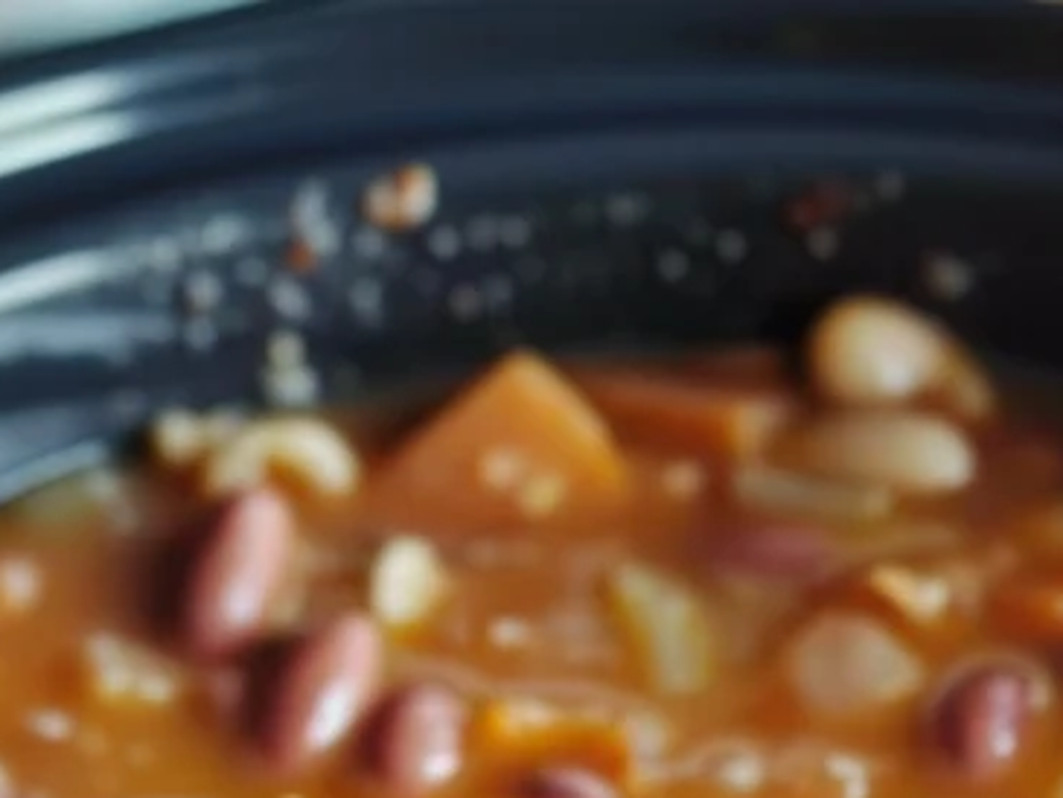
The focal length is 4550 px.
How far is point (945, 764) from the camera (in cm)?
28.9
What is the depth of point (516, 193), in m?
0.31
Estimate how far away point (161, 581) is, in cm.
30.9
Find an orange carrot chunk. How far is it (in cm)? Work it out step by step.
Location: (505, 458)
Edge pixels: (374, 482), (613, 441)
Size in pixels = sqrt((613 - 374)^2 + (482 - 441)^2) = 242 px
Real size ≈ 1.7 cm
Distance from the camera = focal length * real size / size in pixels = 4550 * 1.7 / 242 = 32.0 cm
